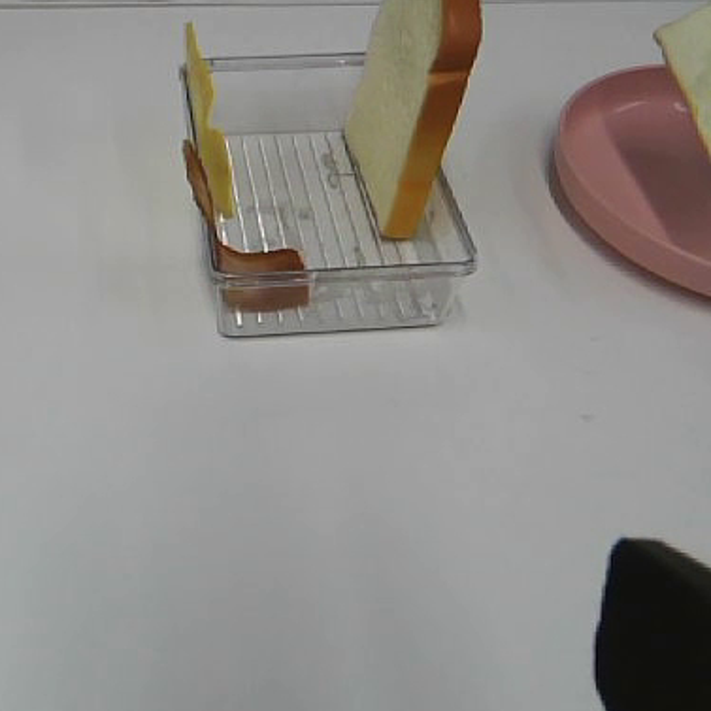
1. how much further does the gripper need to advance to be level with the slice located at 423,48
Around 15 in to go.
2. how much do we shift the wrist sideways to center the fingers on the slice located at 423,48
About 4 in to the right.
